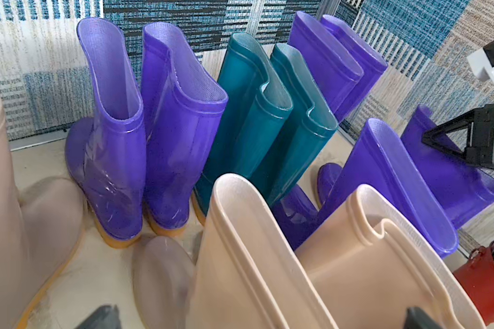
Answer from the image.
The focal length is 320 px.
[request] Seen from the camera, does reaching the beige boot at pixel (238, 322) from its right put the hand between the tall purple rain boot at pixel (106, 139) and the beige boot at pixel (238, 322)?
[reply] No
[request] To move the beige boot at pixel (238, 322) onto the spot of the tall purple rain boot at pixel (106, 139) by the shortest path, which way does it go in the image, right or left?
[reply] Left
